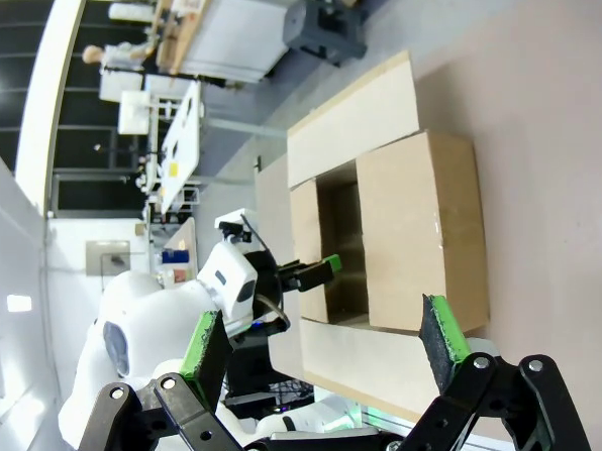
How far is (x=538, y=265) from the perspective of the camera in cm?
37.6

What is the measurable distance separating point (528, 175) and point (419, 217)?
0.151 m

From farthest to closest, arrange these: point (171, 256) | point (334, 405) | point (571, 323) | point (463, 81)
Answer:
point (171, 256)
point (334, 405)
point (463, 81)
point (571, 323)

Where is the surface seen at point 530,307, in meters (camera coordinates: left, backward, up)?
(-0.282, -0.383, -0.099)

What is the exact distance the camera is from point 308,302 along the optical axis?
0.654m

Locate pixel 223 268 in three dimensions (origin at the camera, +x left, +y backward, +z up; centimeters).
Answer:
(8.6, -40.2, -4.8)

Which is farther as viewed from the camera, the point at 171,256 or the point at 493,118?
the point at 171,256

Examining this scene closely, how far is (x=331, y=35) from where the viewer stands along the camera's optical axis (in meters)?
1.617

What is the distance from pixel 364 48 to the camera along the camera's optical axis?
1.707 metres

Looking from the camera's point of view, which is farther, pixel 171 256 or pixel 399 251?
pixel 171 256

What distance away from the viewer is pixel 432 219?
400mm

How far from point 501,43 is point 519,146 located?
0.145m

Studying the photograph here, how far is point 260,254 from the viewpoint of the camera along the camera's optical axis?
428 mm

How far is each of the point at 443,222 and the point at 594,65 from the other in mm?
268

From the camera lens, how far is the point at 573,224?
13.20 inches

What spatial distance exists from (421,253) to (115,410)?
15.12 inches

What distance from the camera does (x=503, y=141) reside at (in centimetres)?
41.7
